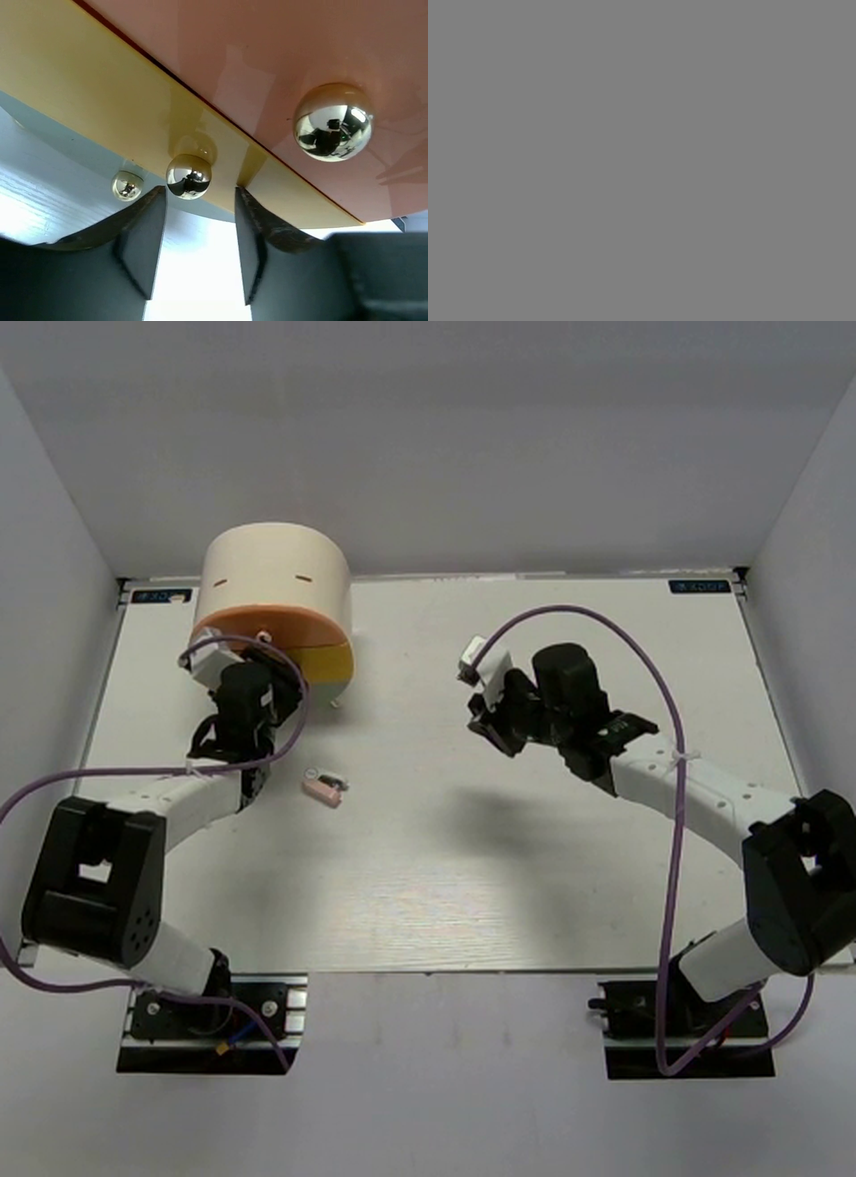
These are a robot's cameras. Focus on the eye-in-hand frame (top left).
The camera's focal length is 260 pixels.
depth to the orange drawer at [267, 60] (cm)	7.5
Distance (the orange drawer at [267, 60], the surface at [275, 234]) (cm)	5.2
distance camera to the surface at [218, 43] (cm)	7.4
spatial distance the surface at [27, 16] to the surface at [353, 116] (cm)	10.3
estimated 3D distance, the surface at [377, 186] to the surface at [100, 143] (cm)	13.7
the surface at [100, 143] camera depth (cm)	13.9
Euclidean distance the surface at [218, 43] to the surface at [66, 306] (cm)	7.5
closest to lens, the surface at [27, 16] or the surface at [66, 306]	surface at [66, 306]
